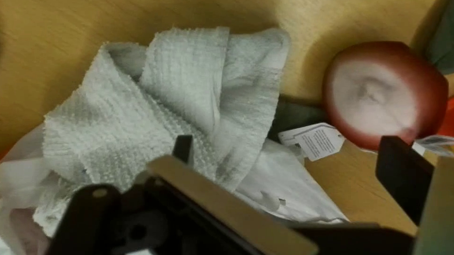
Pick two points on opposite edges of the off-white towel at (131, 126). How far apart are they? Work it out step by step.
Physical size ≈ 17.4 cm
Opposite edges: (43, 148), (278, 91)
Size in the image = √((278 - 43)² + (148 - 91)²) = 242 px
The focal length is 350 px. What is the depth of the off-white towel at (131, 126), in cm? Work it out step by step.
Depth = focal length × physical size / size in the image = 350 × 17.4 / 242 = 25.2 cm
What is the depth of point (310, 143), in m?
0.285
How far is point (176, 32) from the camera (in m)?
0.230
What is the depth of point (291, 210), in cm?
27.2
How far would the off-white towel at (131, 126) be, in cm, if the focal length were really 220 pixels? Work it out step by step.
Depth = focal length × physical size / size in the image = 220 × 17.4 / 242 = 15.8 cm
